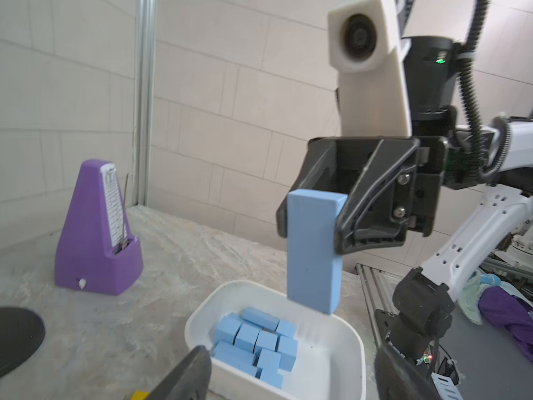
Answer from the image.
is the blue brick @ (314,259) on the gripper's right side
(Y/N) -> Y.
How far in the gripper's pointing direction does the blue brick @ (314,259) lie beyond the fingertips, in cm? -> About 4.7 cm.
